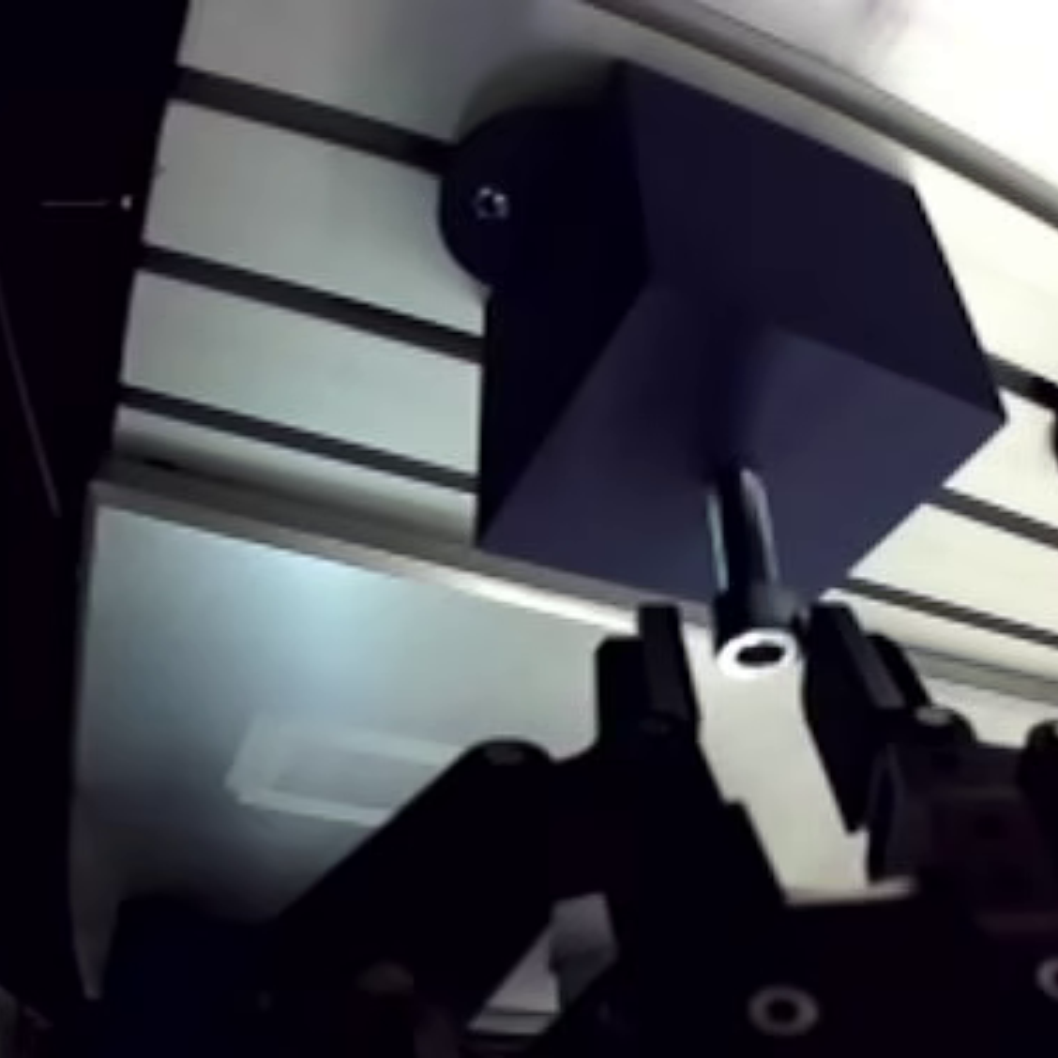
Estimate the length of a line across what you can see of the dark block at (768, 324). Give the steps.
Actual size ≈ 9.6 cm
Opposite edges: (487, 355), (960, 304)
Size in pixels = sqrt((960 - 487)^2 + (355 - 304)^2) = 476 px
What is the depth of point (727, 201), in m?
0.18
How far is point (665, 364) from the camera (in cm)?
17.2
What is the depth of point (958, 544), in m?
0.33
